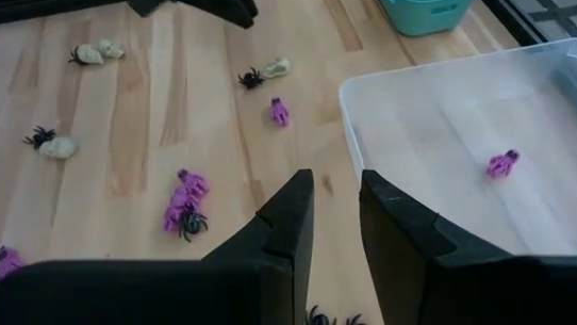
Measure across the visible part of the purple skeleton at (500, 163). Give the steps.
Actual size ≈ 3.0 cm
Opposite edges: (493, 177), (509, 150)
Size in pixels = √((509 − 493)² + (177 − 150)²) = 31 px
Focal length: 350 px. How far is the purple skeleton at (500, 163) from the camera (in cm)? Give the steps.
Depth = focal length × actual size / size in pixels = 350 × 3.0 / 31 = 33.9 cm
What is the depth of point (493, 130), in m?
0.349
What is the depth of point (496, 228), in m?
0.294
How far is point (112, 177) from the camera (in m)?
0.346
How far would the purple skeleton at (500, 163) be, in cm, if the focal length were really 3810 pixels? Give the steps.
Depth = focal length × actual size / size in pixels = 3810 × 3.0 / 31 = 368.7 cm
